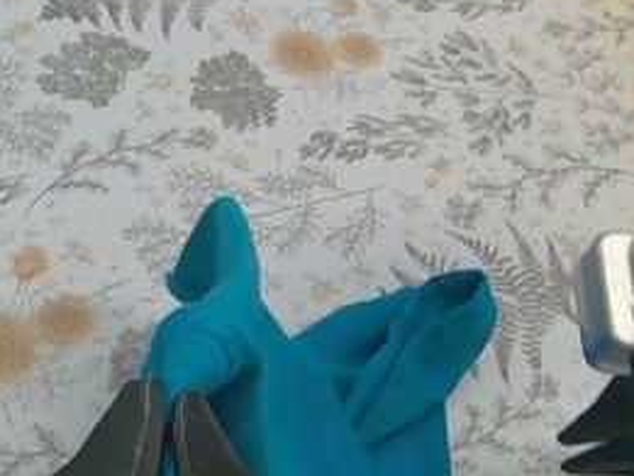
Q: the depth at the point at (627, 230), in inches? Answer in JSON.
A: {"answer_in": 25.3}
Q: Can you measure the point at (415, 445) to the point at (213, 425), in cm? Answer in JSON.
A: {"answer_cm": 38.9}
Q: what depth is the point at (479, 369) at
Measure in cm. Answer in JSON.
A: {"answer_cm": 55.8}
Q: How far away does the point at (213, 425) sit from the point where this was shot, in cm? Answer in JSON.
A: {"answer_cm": 12.4}
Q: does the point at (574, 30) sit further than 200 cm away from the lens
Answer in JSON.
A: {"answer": false}
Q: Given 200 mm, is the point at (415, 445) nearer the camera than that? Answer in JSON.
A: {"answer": false}
